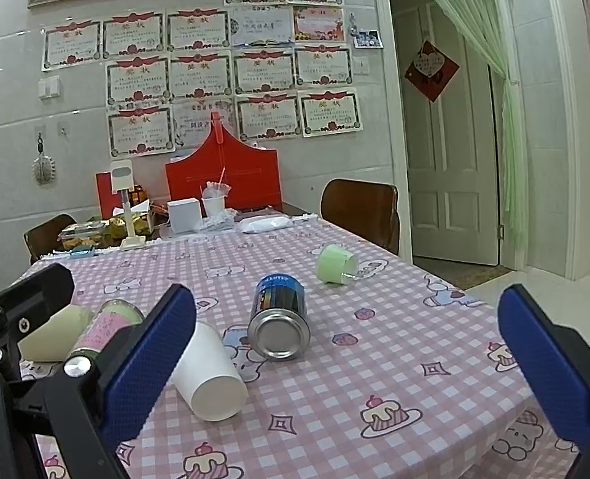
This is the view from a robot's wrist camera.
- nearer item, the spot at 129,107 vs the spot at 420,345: the spot at 420,345
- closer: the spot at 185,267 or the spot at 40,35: the spot at 185,267
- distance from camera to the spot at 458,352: 35.8 centimeters
